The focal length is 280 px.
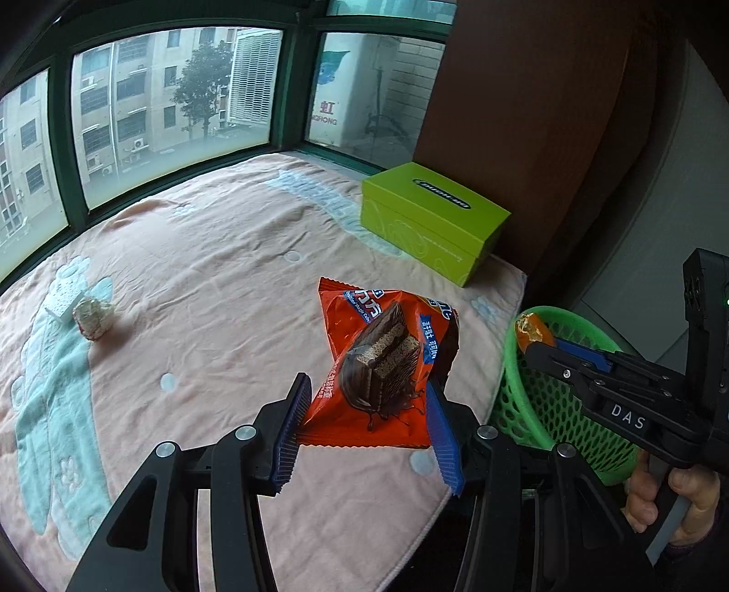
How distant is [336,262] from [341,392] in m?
0.301

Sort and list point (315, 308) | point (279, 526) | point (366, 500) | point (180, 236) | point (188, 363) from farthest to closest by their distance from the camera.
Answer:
point (180, 236), point (315, 308), point (188, 363), point (366, 500), point (279, 526)

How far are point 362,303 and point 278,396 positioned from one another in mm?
155

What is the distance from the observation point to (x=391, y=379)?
107mm

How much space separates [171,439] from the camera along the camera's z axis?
185mm

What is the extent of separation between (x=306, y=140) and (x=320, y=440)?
0.887 meters

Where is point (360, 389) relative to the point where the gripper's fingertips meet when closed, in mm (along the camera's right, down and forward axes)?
(-1, -5, -28)

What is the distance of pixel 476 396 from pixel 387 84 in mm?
1140

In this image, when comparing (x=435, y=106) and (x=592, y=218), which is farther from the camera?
(x=592, y=218)

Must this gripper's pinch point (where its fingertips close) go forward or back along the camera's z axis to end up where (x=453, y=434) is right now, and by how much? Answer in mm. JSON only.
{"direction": "back", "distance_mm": 54}

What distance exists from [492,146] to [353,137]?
72.5 centimetres

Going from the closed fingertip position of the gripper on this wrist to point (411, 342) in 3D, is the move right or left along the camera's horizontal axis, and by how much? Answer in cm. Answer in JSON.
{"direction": "right", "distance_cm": 2.0}

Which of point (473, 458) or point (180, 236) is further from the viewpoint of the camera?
point (180, 236)

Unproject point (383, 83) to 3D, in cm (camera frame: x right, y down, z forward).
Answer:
(7.9, -88.4, 82.6)

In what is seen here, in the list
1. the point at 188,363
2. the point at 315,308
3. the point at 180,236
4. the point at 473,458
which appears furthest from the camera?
the point at 180,236

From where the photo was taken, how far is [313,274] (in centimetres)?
36.0

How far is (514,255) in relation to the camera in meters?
0.463

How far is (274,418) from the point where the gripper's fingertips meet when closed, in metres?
0.056

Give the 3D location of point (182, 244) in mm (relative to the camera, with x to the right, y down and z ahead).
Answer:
(-278, -101, 359)

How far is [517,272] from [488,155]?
0.213m

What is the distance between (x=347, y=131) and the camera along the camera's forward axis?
0.892 metres

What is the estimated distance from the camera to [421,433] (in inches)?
4.01

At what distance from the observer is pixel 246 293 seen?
317mm

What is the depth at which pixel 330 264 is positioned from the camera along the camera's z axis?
1.241 ft

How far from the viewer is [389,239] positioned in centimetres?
44.1

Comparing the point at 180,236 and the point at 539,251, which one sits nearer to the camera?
the point at 180,236

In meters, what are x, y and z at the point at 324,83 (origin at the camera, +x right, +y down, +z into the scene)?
(-0.145, -0.835, 0.774)
